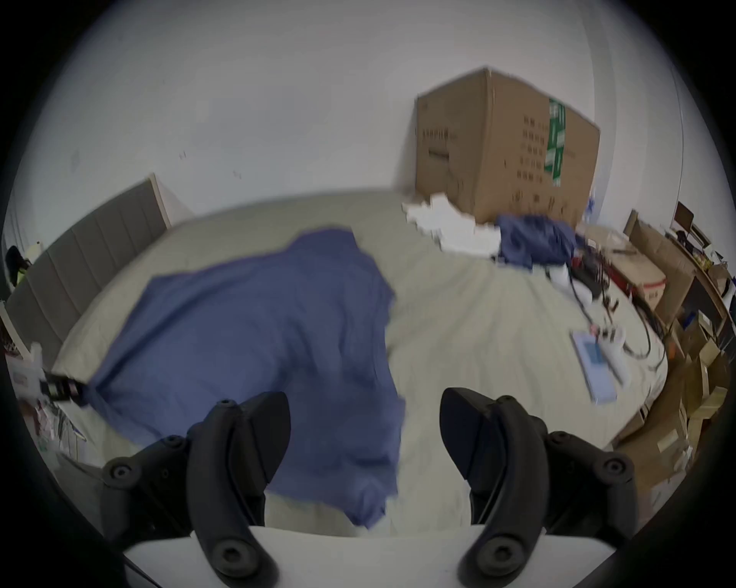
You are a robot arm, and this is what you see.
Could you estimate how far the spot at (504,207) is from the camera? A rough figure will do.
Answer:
52cm.
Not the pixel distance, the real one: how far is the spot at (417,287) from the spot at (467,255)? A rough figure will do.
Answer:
19cm.
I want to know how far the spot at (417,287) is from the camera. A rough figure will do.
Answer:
39cm.
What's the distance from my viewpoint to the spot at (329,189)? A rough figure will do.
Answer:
102cm.
